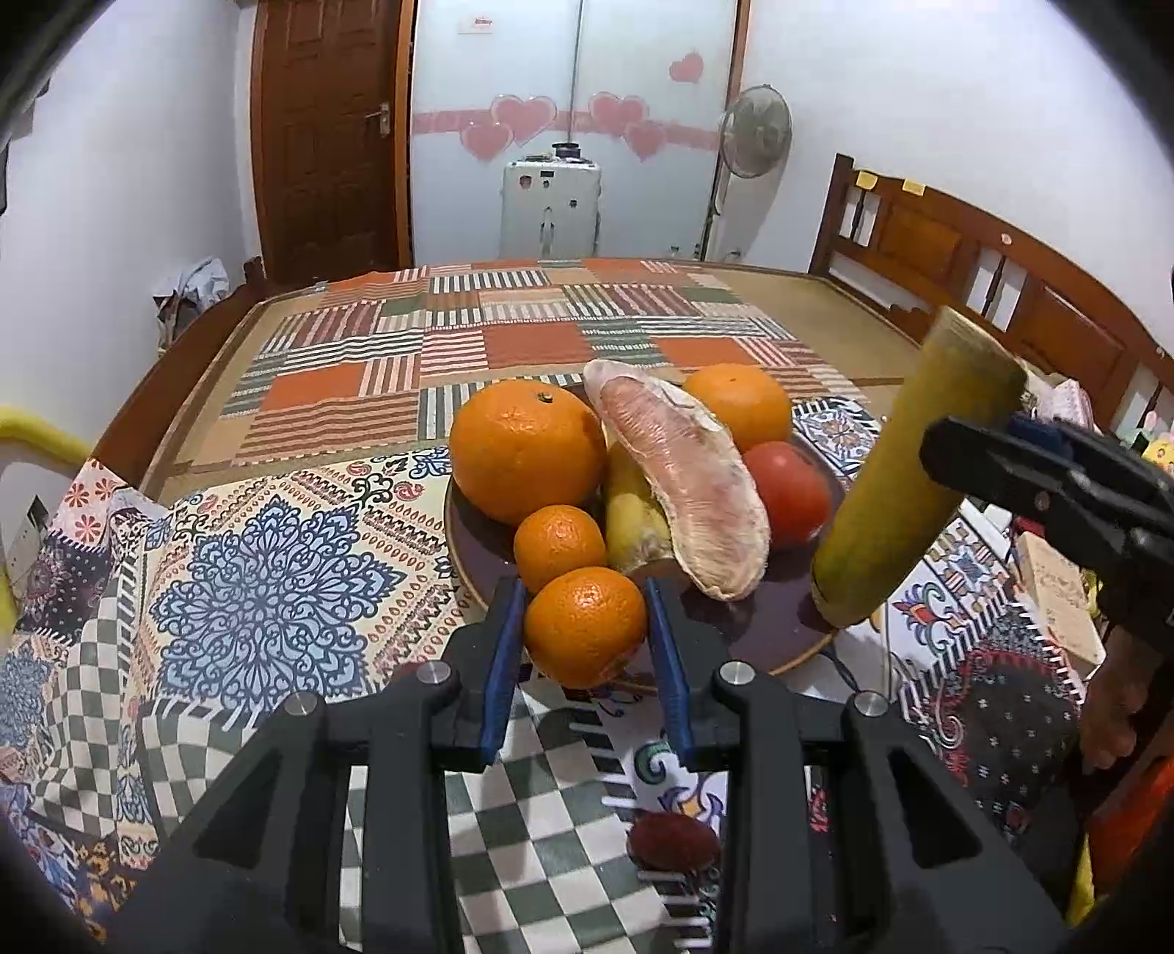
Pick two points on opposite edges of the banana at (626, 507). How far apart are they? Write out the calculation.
Physical size: about 2.2 cm
Edges: (604, 510), (658, 503)
Size in pixels = sqrt((658 - 604)^2 + (510 - 503)^2) = 54 px
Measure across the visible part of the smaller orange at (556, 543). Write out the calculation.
Physical size: about 3.2 cm
Edges: (516, 561), (598, 526)
Size in pixels = sqrt((598 - 516)^2 + (561 - 526)^2) = 89 px
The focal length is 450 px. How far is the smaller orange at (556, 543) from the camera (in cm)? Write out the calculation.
Depth = focal length * physical size / size in pixels = 450 * 3.2 / 89 = 16.2 cm
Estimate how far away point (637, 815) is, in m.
0.12
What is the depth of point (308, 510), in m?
0.21
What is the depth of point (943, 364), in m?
0.09
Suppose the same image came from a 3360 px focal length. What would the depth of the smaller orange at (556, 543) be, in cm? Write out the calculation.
Depth = focal length * physical size / size in pixels = 3360 * 3.2 / 89 = 120.8 cm
